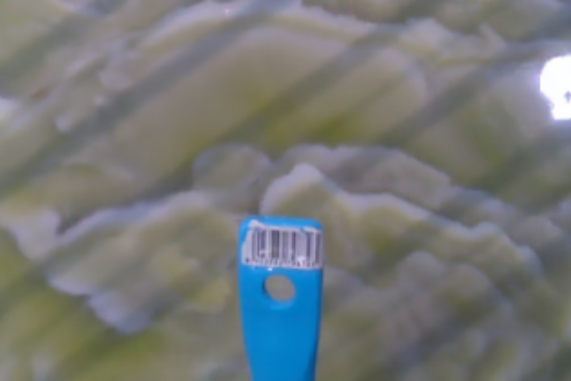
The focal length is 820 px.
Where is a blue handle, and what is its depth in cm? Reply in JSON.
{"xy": [280, 242], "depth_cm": 15.9}
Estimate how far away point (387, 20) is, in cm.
35.4
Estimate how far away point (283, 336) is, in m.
0.16
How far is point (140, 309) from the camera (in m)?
0.35
